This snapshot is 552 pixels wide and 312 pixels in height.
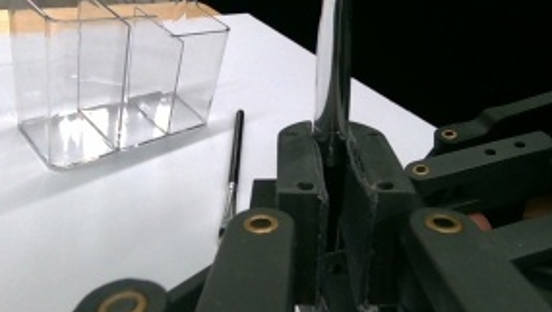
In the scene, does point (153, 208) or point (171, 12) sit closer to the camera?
point (153, 208)

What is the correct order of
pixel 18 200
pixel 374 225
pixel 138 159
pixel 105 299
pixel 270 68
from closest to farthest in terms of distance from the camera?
pixel 105 299
pixel 374 225
pixel 18 200
pixel 138 159
pixel 270 68

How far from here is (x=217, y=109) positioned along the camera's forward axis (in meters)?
0.376

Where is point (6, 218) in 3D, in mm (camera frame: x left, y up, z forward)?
(146, -33, 232)

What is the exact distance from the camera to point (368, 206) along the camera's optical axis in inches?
3.13

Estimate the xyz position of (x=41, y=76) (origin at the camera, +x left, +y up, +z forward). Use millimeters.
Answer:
(131, 45, 235)

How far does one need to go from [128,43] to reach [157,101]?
6.3 cm

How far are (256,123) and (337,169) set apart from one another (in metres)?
0.285

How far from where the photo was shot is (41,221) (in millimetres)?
236

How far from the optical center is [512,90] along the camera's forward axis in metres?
0.871

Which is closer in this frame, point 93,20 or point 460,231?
point 460,231

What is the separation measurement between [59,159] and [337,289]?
0.753 ft

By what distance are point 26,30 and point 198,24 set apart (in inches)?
4.90

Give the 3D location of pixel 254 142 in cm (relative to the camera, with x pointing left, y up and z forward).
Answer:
(1.8, 1.2, 35.2)

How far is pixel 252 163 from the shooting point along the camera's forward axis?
0.328m

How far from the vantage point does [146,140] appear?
1.016ft

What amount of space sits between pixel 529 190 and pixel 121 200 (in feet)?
0.723

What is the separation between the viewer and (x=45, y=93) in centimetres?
23.8

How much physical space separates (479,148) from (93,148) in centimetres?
23.3

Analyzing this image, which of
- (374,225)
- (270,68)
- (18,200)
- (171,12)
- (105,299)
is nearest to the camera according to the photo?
(105,299)

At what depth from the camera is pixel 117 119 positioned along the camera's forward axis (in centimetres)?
27.7

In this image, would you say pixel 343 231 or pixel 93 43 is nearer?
pixel 343 231

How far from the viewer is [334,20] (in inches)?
3.38
